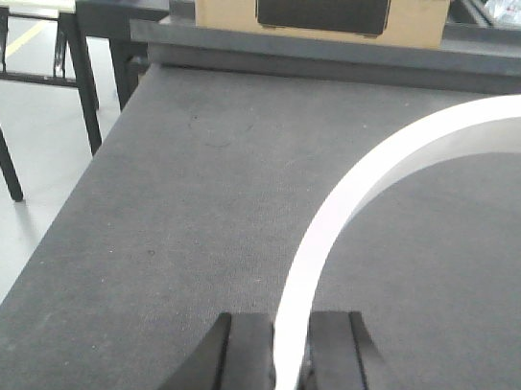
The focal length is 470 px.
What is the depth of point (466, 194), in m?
0.675
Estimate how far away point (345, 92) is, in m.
0.897
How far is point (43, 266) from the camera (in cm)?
52.4
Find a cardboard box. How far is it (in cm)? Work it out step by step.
Position in the image: (414, 23)
Edge pixels: (196, 23), (444, 23)
Span in the image = 444 − 196 = 248 px
True span ≈ 45.9 cm
Distance = focal length × true span ÷ span in the image = 470 × 45.9 ÷ 248 = 87.0 cm
